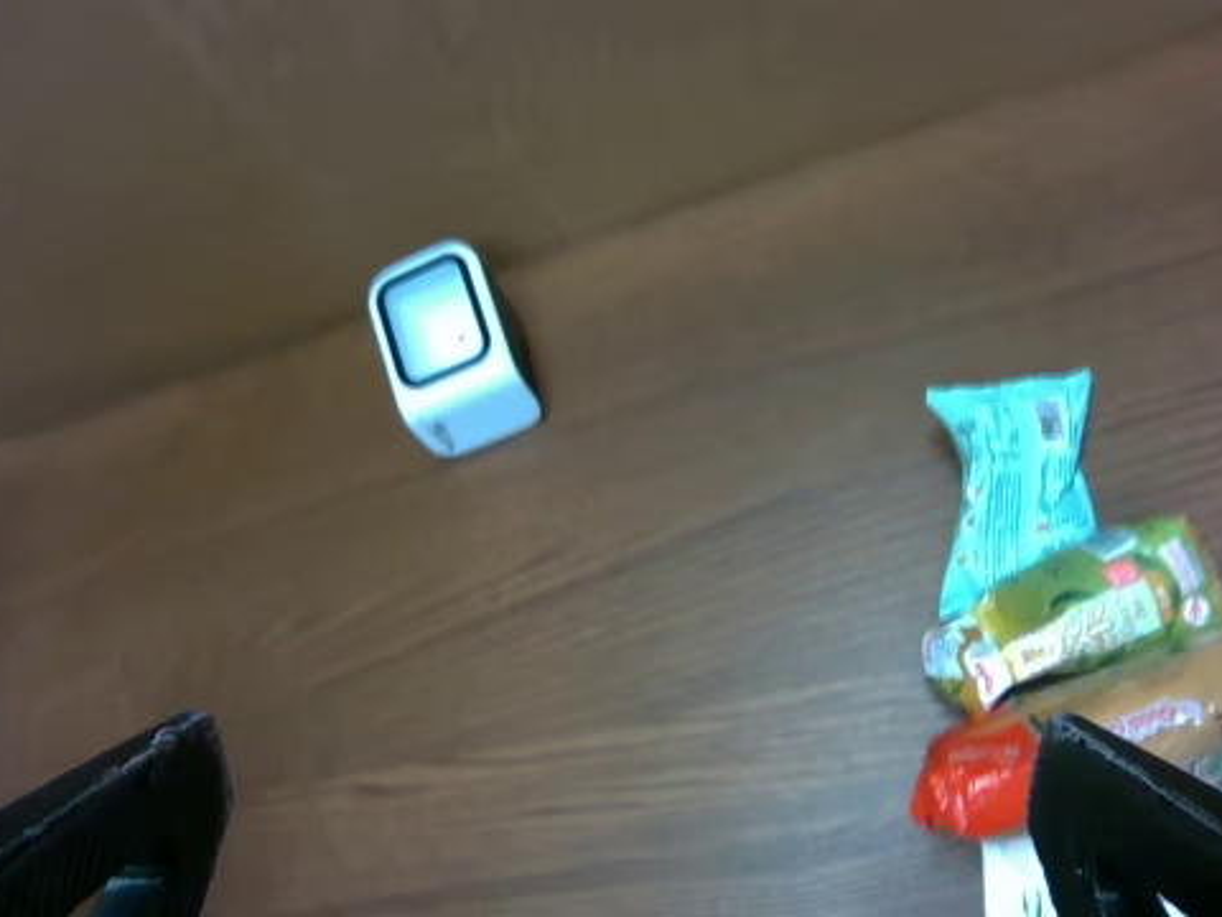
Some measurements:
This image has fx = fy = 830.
> Compare the depth of the yellow-green packet at [1085, 612] and the teal packet at [1017, 485]; which is closer to the camera?
yellow-green packet
> i need the depth for the orange-red packet at [978, 775]
Report lengths in inches. Leave out the unit.
13.9
> Let me know whether the yellow-green packet at [1085, 612] exceeds 4 in in width.
nope
